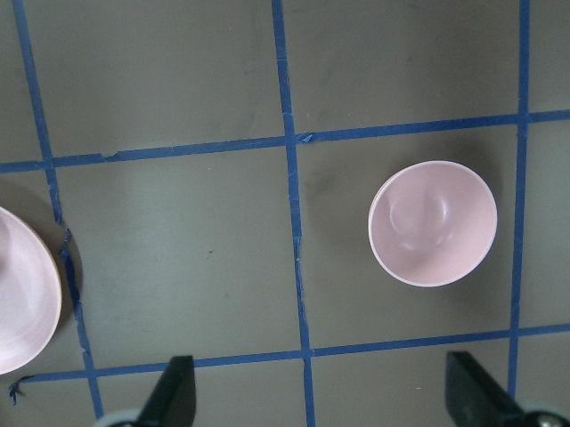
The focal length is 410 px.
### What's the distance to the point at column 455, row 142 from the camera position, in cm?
41.4 cm

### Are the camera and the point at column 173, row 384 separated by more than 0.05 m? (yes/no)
Yes

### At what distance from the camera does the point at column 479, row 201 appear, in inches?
15.2 in

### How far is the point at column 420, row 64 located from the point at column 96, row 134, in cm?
32.1 cm

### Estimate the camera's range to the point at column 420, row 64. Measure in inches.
15.6 in

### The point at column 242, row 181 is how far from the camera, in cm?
41.6 cm

